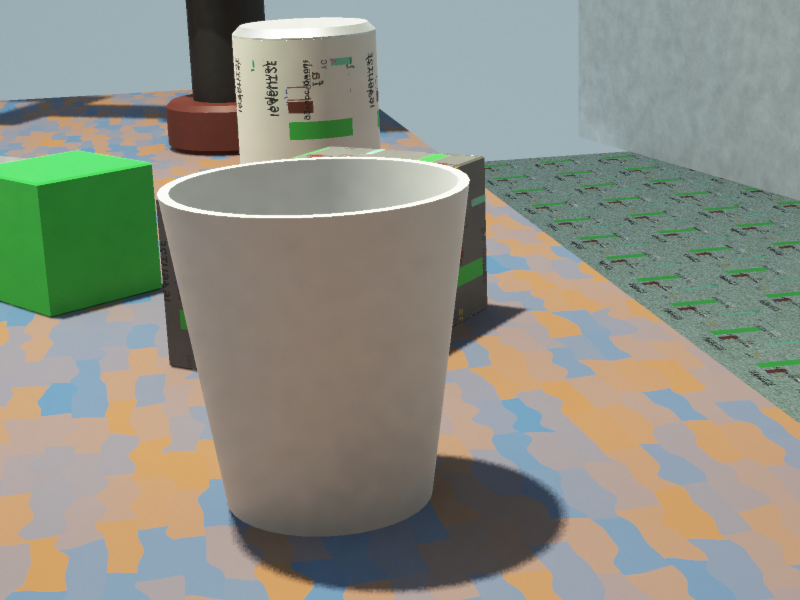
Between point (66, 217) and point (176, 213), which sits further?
point (66, 217)

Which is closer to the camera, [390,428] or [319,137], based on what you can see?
[390,428]

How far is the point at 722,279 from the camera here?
3573mm

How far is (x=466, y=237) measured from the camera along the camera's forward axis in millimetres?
588

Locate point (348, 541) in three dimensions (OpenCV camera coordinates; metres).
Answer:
(-0.014, 0.067, 0.395)

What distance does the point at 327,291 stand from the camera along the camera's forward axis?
1.211 ft

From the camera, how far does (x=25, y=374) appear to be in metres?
0.548

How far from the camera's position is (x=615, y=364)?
53.4 centimetres

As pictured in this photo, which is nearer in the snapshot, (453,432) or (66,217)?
(453,432)

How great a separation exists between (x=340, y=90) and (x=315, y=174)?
0.281 m

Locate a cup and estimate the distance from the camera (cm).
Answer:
[320, 331], 37.3 cm

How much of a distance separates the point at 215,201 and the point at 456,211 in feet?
0.268

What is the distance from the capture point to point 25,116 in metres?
1.239

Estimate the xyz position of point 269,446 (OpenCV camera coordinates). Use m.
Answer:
(-0.036, 0.040, 0.390)

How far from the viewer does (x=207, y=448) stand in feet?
1.530

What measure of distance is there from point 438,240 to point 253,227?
5.1 cm

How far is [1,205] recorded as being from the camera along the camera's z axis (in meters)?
0.630

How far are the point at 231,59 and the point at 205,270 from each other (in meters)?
0.654
